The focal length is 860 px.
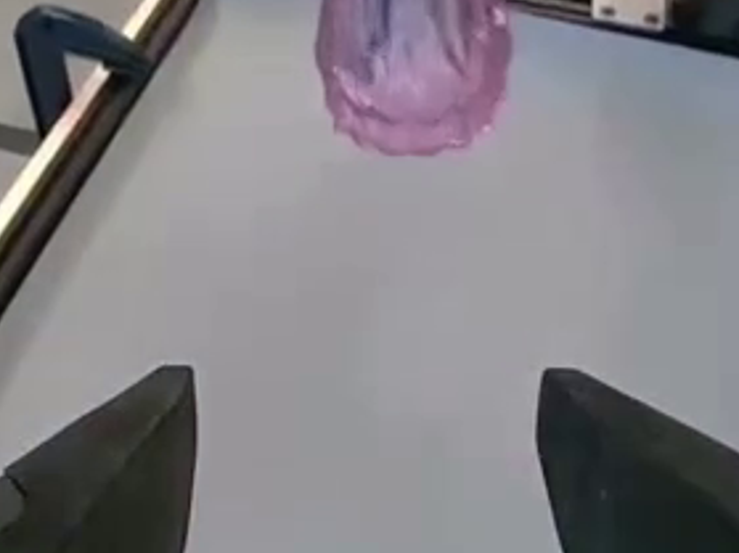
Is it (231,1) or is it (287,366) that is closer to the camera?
(287,366)

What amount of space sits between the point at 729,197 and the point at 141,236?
35.3 centimetres

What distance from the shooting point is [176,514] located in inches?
3.67

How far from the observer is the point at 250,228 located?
49.8 cm

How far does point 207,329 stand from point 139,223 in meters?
0.087

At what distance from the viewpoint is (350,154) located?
0.542m

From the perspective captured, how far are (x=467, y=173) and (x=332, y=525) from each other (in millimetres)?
242

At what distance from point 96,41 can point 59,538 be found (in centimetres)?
53.7

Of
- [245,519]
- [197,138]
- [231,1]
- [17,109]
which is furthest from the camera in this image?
[17,109]

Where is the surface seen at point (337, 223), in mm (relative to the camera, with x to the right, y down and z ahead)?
(-20, -31, 506)

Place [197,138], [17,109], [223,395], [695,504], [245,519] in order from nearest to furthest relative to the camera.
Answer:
[695,504], [245,519], [223,395], [197,138], [17,109]

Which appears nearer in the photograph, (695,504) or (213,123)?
(695,504)

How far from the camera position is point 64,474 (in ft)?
0.238

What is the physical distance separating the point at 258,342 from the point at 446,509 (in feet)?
0.420

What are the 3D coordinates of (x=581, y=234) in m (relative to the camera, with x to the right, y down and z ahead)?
(0.122, -0.025, 0.511)

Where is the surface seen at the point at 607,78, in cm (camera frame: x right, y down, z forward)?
(16.1, -13.5, 59.6)

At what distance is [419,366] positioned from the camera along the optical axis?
0.447m

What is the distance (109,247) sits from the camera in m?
0.481

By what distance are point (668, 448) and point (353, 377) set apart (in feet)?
1.180

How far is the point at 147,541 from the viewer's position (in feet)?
0.269

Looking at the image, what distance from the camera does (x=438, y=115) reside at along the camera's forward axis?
29.5 cm

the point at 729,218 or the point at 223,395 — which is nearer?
the point at 223,395

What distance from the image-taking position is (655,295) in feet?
1.598
